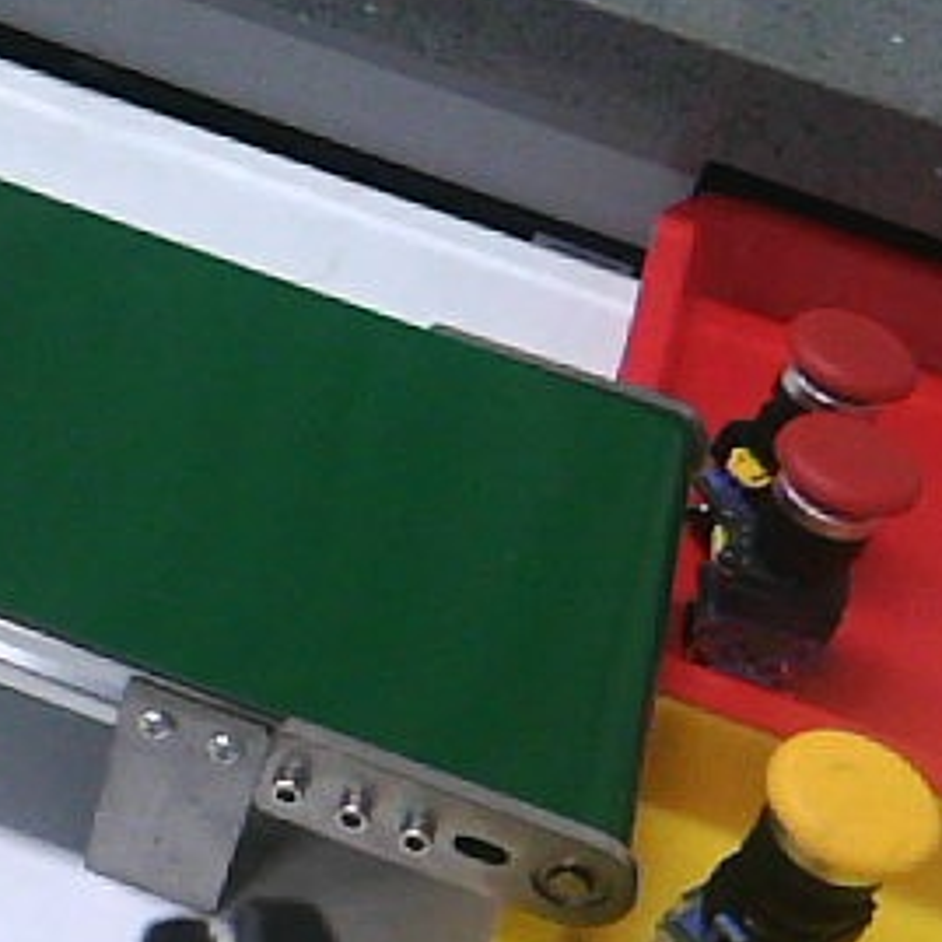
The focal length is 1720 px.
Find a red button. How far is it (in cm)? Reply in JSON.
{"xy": [849, 355], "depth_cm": 47.8}
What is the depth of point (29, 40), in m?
0.656
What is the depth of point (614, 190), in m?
0.621
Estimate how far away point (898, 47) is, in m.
0.589
